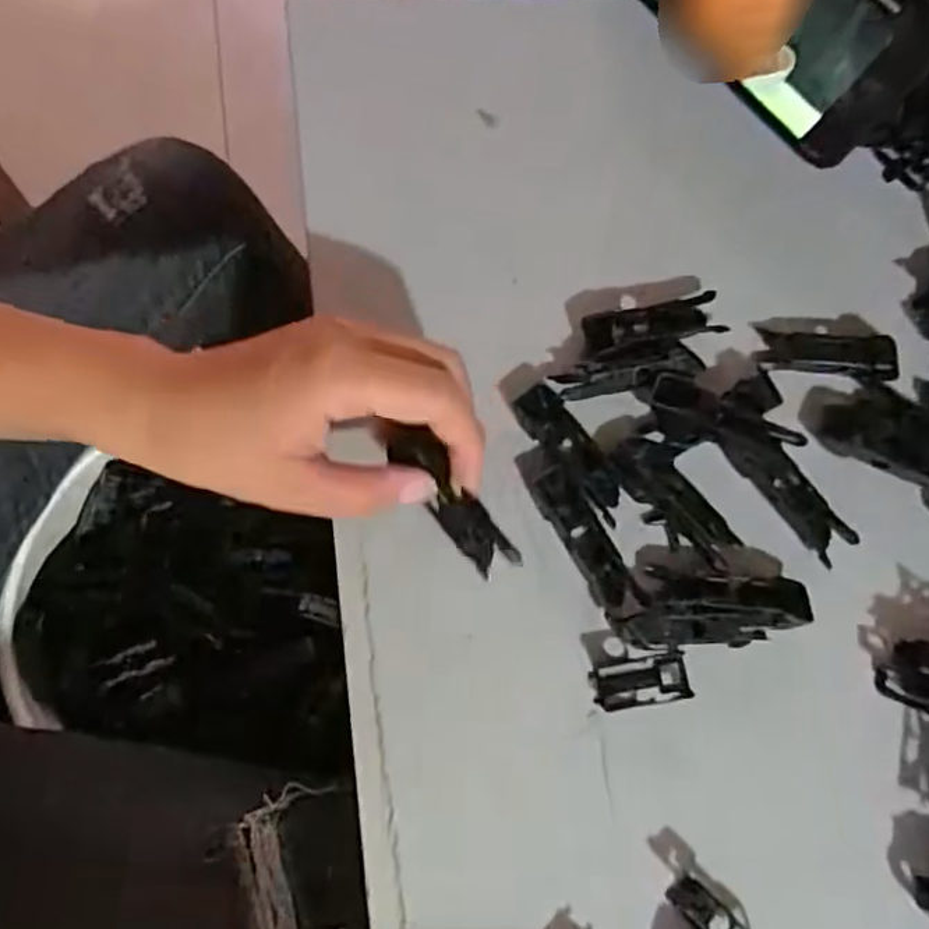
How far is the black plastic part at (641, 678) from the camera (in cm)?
32.2
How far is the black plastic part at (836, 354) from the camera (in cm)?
36.3
